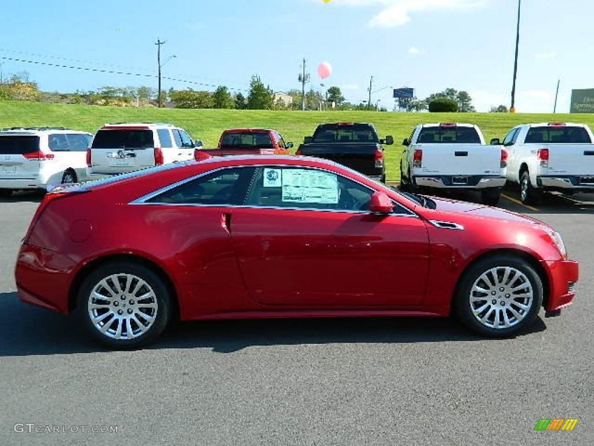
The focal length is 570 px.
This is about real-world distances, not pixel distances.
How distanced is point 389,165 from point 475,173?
10265mm

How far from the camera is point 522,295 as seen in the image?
470 cm

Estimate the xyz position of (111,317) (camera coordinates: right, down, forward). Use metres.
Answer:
(-1.47, 0.75, 4.50)

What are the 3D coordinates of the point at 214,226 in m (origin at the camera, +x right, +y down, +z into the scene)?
(-0.64, 0.03, 4.46)

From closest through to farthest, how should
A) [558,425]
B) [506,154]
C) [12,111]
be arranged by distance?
[558,425], [506,154], [12,111]

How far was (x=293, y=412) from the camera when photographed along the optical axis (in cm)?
346

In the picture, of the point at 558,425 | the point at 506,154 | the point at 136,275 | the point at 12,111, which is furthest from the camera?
the point at 12,111

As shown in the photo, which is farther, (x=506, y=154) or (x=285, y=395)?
(x=506, y=154)

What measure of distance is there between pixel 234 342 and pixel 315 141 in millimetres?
10465

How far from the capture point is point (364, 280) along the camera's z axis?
14.9ft

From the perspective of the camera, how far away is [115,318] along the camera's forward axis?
450cm

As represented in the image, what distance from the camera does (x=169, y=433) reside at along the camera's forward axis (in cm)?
323

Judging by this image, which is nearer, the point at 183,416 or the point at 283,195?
the point at 183,416

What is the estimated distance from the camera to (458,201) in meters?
5.58

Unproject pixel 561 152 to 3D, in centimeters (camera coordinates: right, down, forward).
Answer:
(557, -148, 1198)

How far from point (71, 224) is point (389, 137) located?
12139 millimetres

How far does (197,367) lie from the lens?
4137mm

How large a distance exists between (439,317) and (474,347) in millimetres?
539

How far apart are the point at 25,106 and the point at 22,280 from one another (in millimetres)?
43638

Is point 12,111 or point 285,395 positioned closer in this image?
point 285,395

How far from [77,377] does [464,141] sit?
11765mm

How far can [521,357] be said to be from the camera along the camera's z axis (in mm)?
4316

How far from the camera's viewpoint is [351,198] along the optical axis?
4.64 m
